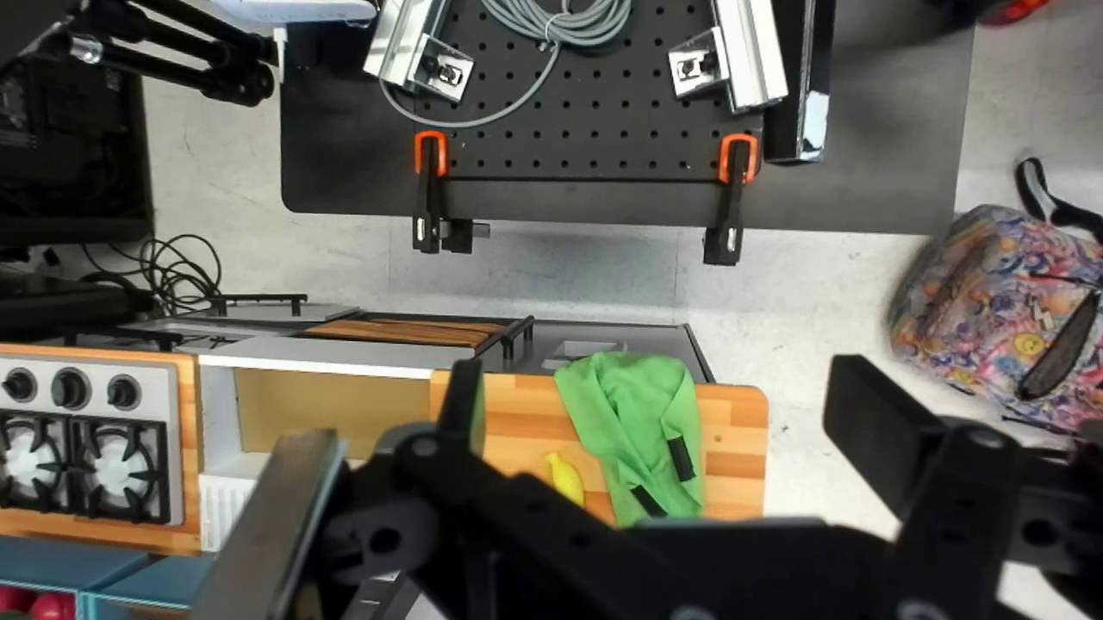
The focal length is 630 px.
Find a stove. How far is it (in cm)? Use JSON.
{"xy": [90, 416], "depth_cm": 83.0}
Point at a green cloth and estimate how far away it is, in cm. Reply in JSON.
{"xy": [626, 393], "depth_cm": 71.6}
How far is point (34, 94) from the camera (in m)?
1.158
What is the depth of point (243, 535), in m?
0.091
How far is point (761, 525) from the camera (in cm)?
9.6
